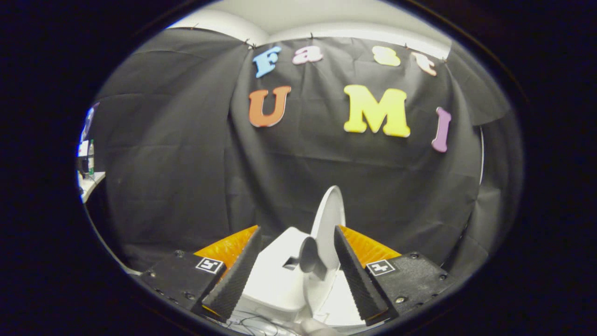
Prompt: Is the black cloth wall at pixel (186, 186) less than 30 inches from the camera? Write 1 for yes and 0 for no.
Response: 0

Prompt: How far away does the spot at pixel (218, 185) sit from the point where this was shot? (in inches) A rough figure will do. Answer in a sentence.
Response: I'd say 44 inches.

Prompt: Give me the range from the camera to the spot at pixel (355, 73). (in inches) A rough figure will do. Tell me briefly.
Response: About 29 inches from the camera.

